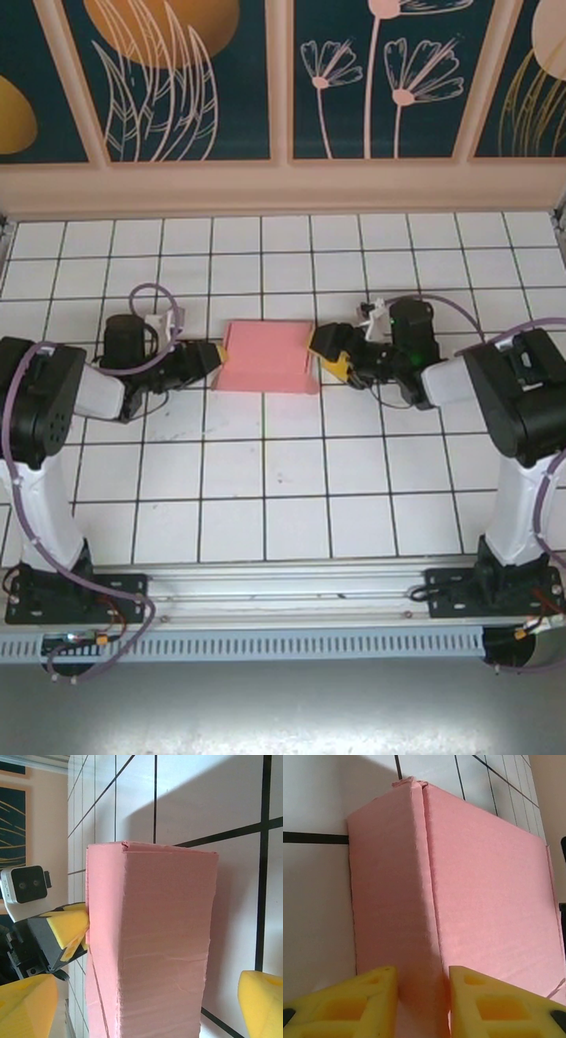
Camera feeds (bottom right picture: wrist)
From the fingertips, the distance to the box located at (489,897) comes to 5 centimetres.
